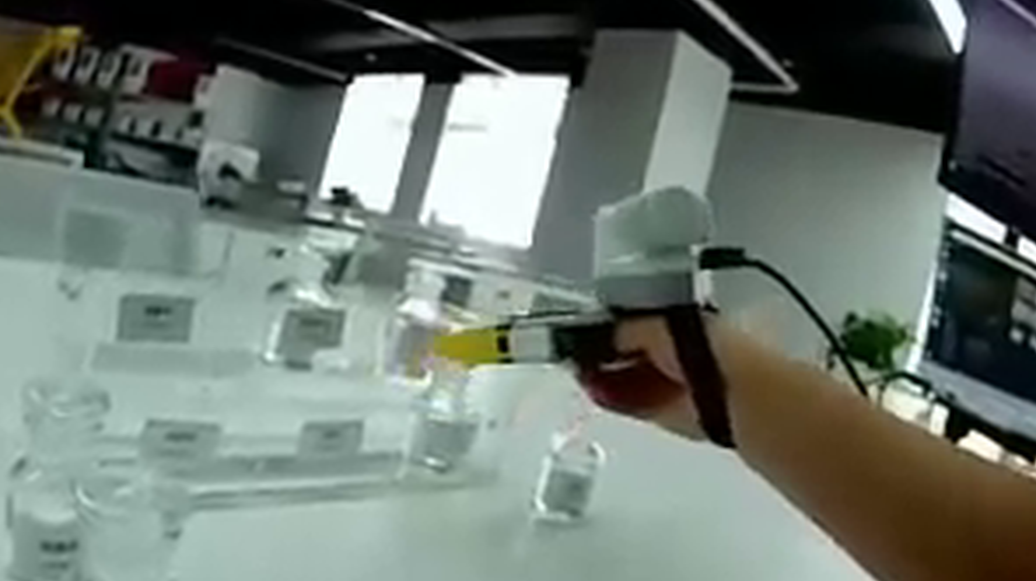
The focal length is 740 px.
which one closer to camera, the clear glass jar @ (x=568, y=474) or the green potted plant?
The clear glass jar
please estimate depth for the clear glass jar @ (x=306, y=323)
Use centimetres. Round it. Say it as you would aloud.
Fifty centimetres
